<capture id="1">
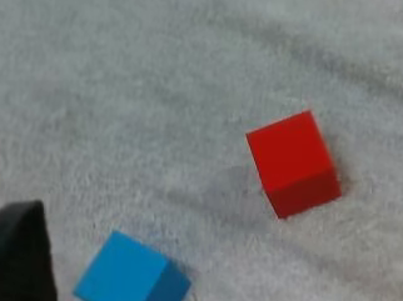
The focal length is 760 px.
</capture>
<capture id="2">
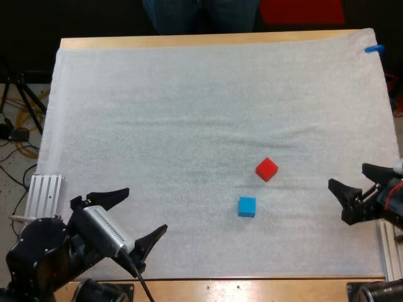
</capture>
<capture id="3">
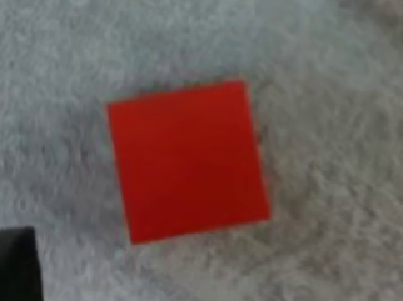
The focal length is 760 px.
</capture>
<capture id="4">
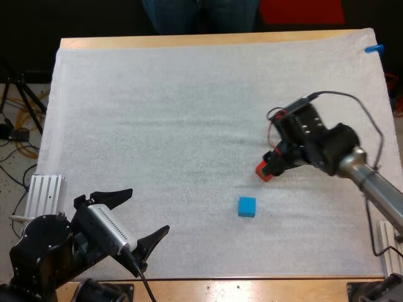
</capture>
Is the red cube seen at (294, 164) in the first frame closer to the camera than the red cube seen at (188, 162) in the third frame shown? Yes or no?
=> No
